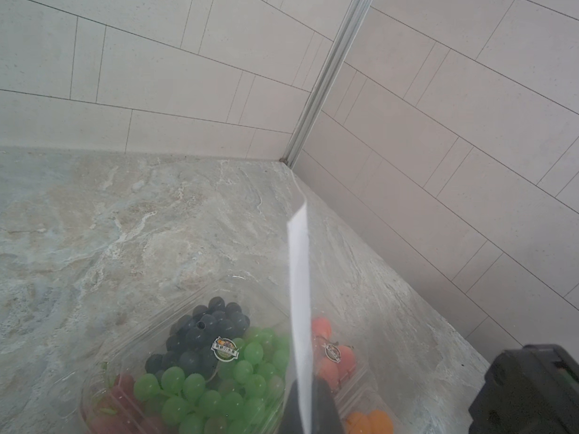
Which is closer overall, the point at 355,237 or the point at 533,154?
the point at 533,154

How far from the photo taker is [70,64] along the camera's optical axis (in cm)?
49.5

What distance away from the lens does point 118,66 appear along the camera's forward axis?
53.2 cm

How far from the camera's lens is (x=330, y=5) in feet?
2.299

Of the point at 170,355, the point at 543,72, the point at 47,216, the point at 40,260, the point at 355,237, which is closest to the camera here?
the point at 170,355

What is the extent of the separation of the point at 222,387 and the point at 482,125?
25.00 inches

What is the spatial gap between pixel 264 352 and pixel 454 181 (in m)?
0.546

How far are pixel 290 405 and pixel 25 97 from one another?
1.984 ft

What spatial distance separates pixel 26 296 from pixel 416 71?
0.746 metres

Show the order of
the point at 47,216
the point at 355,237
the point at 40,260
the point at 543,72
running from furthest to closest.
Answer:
1. the point at 355,237
2. the point at 543,72
3. the point at 47,216
4. the point at 40,260

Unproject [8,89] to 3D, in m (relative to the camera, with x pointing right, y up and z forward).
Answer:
(-0.400, 0.173, 0.475)

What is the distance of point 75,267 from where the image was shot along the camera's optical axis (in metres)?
0.380

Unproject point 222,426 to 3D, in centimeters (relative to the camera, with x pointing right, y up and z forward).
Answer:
(-5.1, -15.2, 25.2)

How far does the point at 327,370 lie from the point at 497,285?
1.511 ft

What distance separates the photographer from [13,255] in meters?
0.362

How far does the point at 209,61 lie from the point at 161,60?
0.088 meters

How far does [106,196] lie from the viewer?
49.0 cm

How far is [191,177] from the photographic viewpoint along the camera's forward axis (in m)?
0.622

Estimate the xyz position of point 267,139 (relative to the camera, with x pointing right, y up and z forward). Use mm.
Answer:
(-56, 193, 838)

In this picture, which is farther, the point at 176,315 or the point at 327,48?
the point at 327,48

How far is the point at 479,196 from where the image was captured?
62.4cm

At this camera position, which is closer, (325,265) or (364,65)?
(325,265)

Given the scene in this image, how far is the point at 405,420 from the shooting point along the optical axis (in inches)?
16.08
